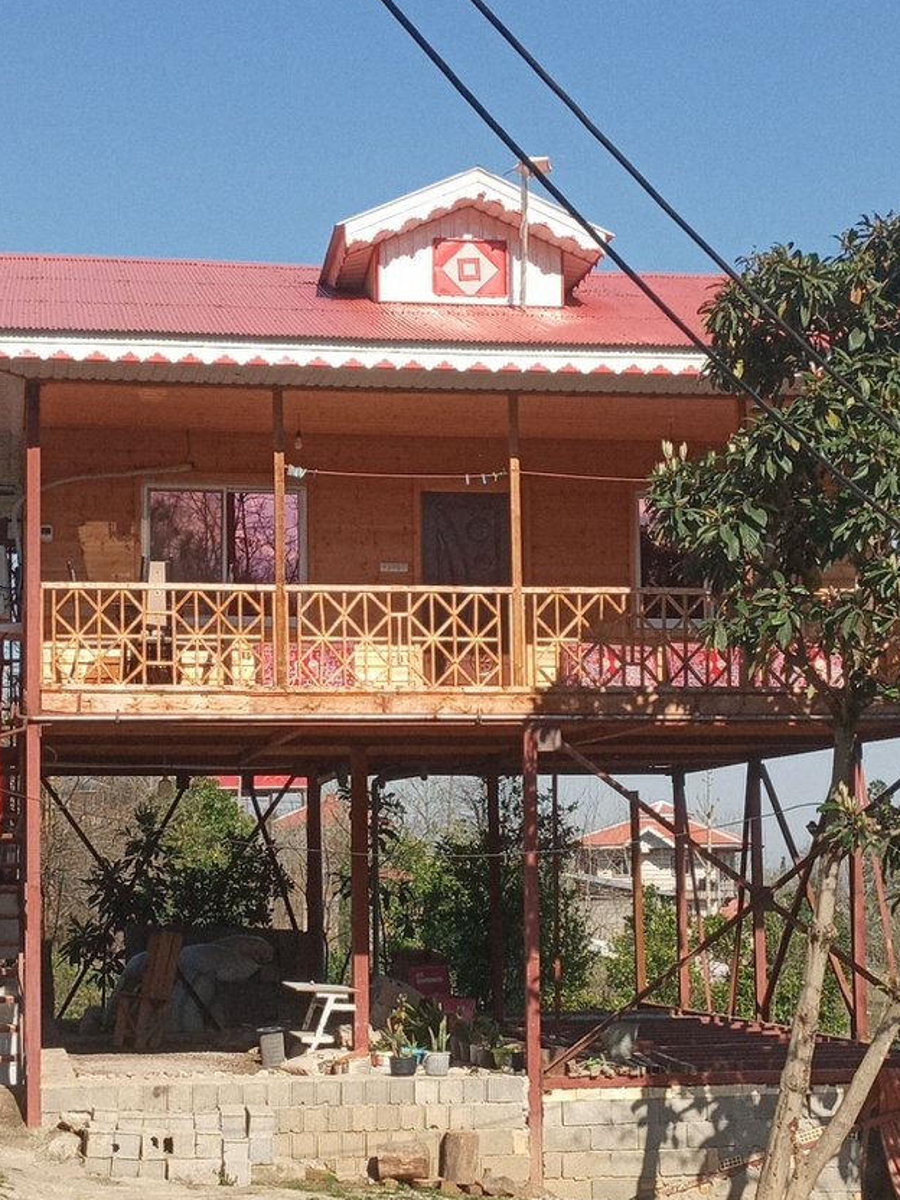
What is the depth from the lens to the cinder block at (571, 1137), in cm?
1402.3
